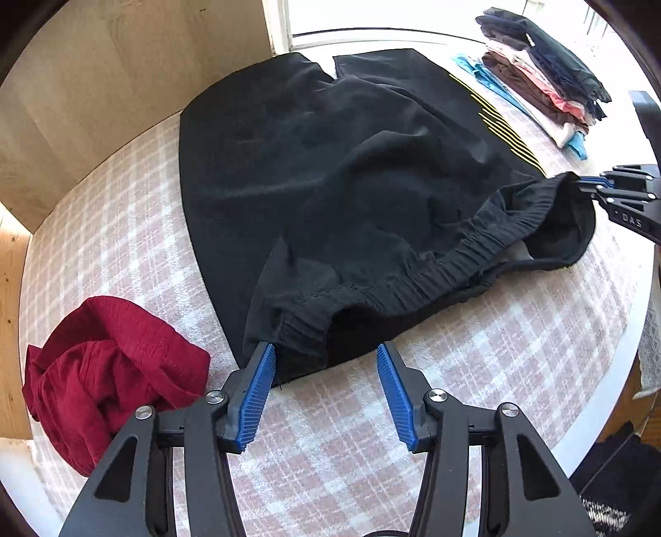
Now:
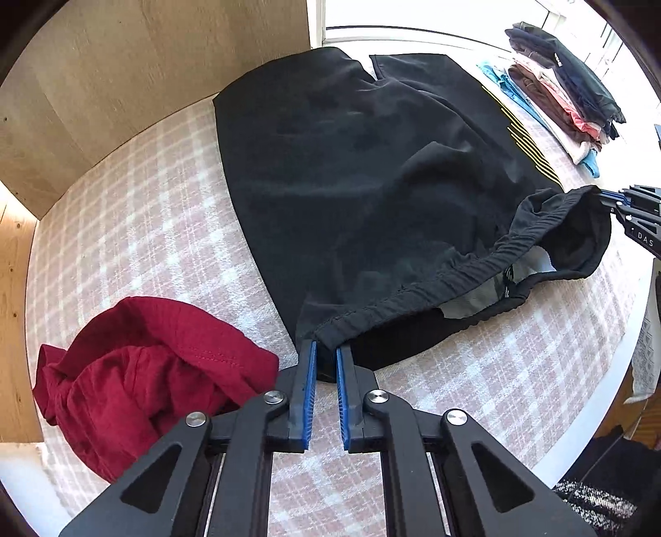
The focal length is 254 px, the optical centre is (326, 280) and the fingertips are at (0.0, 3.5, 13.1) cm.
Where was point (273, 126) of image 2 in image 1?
[229, 134]
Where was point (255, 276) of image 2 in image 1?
[198, 277]
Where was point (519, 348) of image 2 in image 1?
[493, 347]
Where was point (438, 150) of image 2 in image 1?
[387, 138]
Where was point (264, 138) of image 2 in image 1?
[220, 145]
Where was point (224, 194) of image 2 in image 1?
[179, 203]
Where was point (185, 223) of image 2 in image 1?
[146, 231]
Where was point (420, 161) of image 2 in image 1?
[366, 149]
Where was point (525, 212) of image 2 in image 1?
[495, 207]
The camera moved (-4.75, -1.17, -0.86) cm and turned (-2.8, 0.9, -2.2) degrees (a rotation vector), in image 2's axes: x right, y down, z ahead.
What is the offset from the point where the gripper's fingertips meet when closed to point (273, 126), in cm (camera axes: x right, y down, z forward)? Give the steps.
Match in image 1: (229, 134)
Lens distortion: too large to triangulate
Depth by eye ≈ 21.5 cm
Right of the camera ≈ -5.3 cm
Down from the camera ≈ -15.3 cm
Offset = (right, down, depth) - fingertips = (-5.3, -15.3, 21.5) - (0.0, 3.5, 13.1) = (-5.3, -18.8, 8.4) cm
If I closed now, would that point be between the fingertips? no
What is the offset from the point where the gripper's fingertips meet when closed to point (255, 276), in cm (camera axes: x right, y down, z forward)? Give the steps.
Match in image 1: (198, 277)
Lens distortion: too large to triangulate
Depth by eye ≈ 18.4 cm
Right of the camera ≈ -5.4 cm
Down from the camera ≈ -0.3 cm
Offset = (right, down, depth) - fingertips = (-5.4, -0.3, 18.4) - (0.0, 3.5, 13.1) = (-5.4, -3.8, 5.3) cm
If I closed now, would that point be between the fingertips? no
